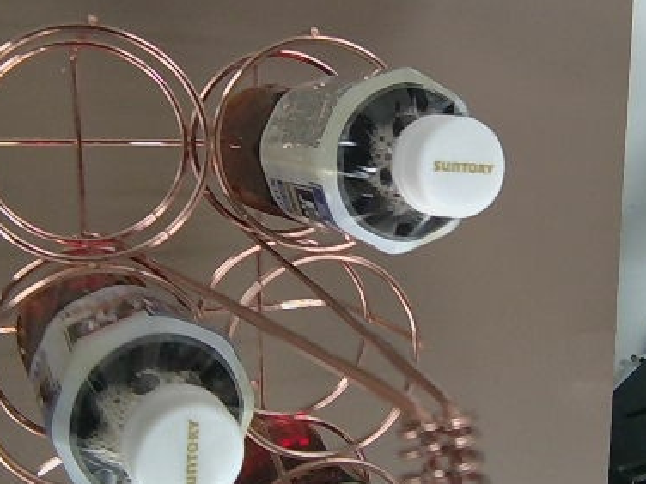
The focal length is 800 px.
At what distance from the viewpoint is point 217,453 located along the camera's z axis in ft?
0.75

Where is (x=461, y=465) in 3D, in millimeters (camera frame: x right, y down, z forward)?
(25, 41, 147)

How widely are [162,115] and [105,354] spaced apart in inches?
11.84

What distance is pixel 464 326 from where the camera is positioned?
1.987 ft

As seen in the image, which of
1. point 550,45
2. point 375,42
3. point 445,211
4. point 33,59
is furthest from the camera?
point 550,45

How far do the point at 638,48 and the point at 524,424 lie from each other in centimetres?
38.0

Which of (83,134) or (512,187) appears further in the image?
(512,187)

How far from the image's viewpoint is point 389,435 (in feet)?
1.96

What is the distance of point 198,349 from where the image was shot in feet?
0.86

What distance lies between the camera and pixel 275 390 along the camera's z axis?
1.864ft

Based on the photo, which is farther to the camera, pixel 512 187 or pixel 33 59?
pixel 512 187

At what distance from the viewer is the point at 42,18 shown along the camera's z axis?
0.51 m

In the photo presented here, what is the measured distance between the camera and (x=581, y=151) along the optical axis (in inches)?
24.45

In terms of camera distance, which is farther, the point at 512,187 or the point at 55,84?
the point at 512,187

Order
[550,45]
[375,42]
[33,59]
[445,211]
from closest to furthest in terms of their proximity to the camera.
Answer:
[445,211] → [33,59] → [375,42] → [550,45]

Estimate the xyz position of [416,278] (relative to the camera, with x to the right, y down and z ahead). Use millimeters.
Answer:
(70, 28, 592)

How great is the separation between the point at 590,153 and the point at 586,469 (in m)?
0.26

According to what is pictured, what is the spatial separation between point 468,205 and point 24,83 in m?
0.36

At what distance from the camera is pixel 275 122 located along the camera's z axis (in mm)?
313

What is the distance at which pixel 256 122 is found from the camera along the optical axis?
13.06 inches

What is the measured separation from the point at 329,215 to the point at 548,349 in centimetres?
40.4

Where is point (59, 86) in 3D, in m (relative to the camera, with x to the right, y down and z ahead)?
(-0.164, -0.098, 0.515)

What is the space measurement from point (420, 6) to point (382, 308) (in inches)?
8.77
